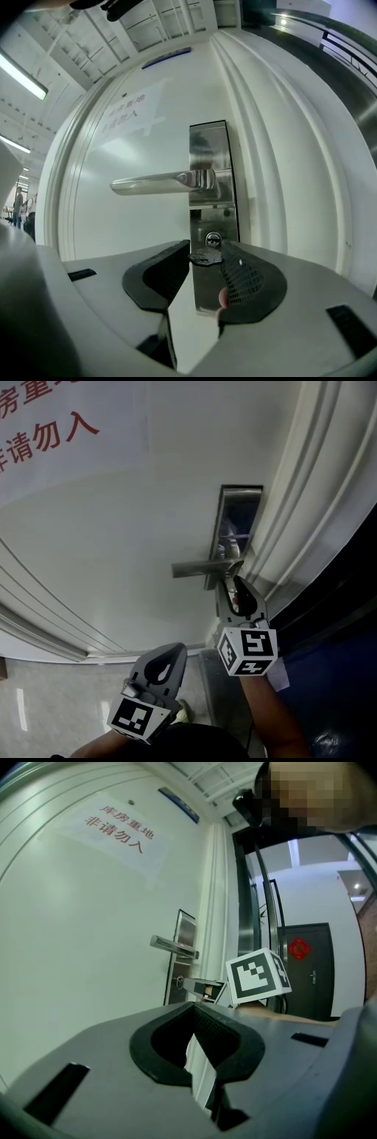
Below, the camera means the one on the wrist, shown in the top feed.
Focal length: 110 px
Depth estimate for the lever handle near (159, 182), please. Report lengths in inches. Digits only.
4
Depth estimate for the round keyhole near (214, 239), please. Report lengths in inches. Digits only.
5
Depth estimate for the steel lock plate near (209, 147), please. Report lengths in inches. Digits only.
7
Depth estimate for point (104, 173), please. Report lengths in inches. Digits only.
10
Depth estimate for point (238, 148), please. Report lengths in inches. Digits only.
6
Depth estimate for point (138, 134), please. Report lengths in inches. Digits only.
10
